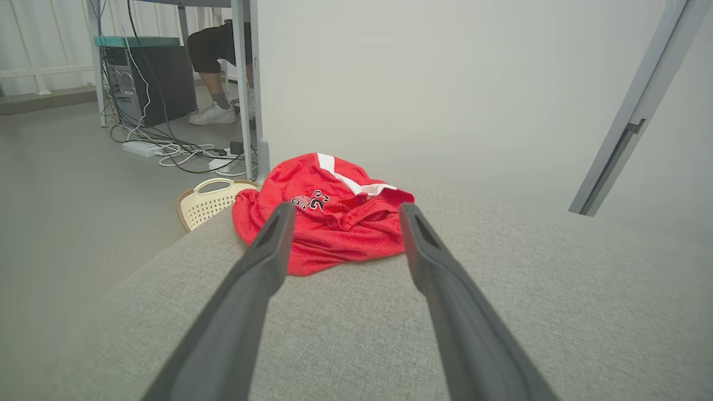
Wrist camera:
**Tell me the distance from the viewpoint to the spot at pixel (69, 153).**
It's about 1462 mm away.

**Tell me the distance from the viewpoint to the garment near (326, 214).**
It's about 319 mm away.

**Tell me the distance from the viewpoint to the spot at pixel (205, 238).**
It's about 326 mm away.

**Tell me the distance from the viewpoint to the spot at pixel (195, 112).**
It's about 2094 mm away.

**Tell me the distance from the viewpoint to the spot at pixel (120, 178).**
It's about 1256 mm away.

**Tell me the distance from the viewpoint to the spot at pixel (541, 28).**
It's about 590 mm away.

